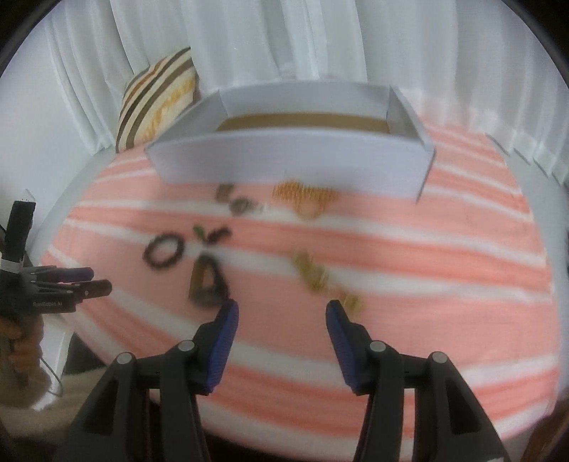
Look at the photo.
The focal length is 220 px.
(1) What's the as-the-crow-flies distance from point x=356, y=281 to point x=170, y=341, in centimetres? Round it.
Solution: 23
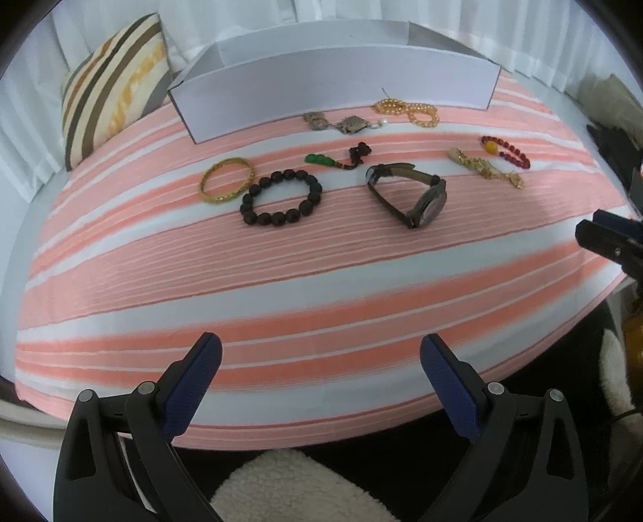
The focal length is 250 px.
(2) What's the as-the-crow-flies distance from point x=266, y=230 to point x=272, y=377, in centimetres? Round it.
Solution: 12
